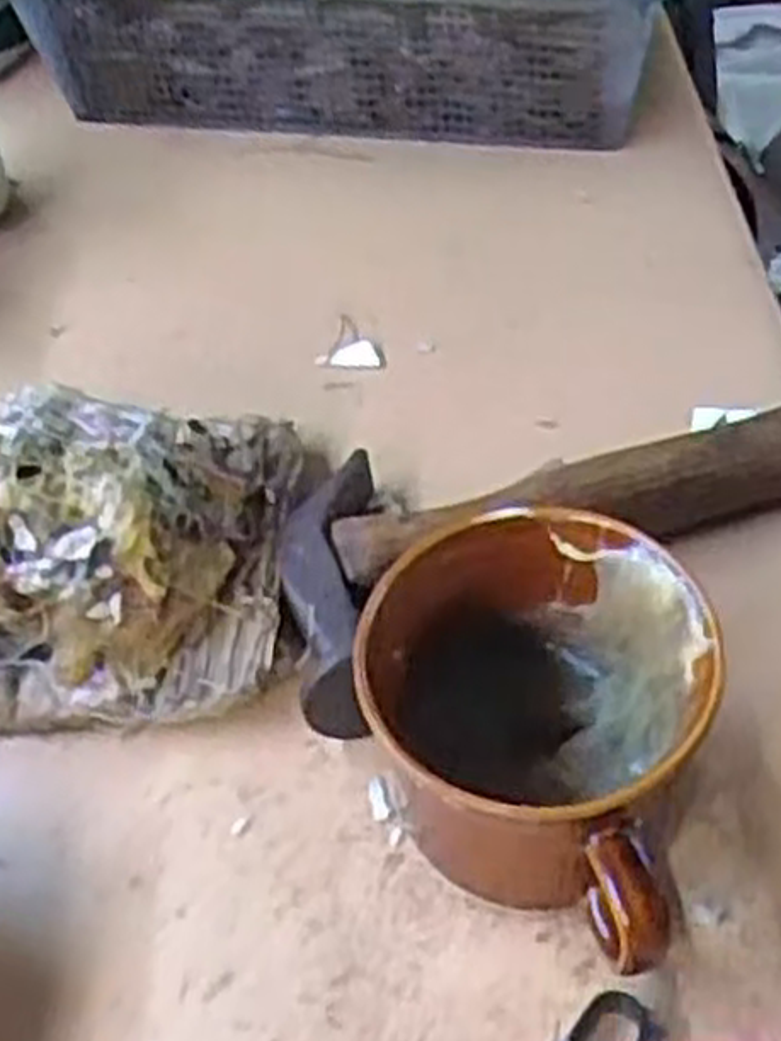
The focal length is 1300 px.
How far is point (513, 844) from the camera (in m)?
0.295
